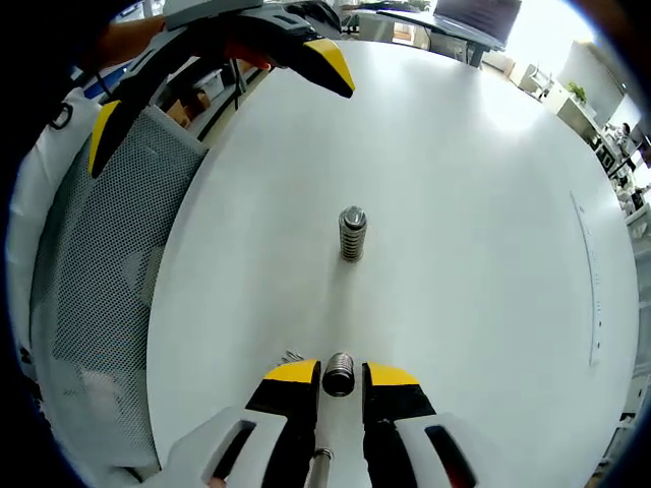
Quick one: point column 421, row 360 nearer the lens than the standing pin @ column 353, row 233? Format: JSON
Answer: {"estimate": false}
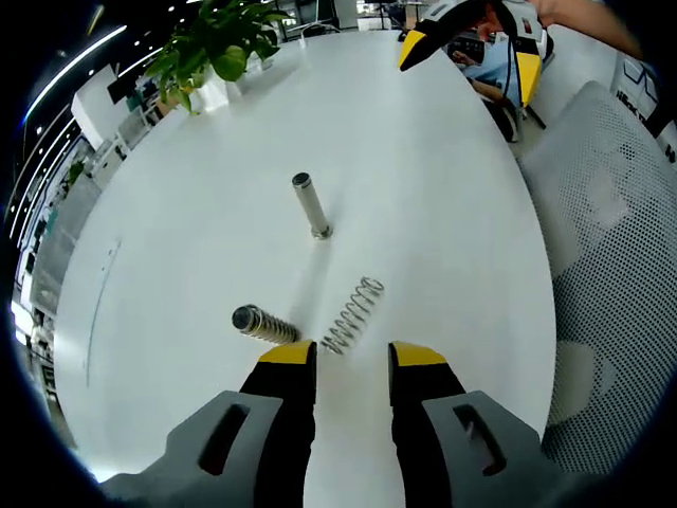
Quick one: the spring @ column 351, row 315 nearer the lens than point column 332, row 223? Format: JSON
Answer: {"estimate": true}
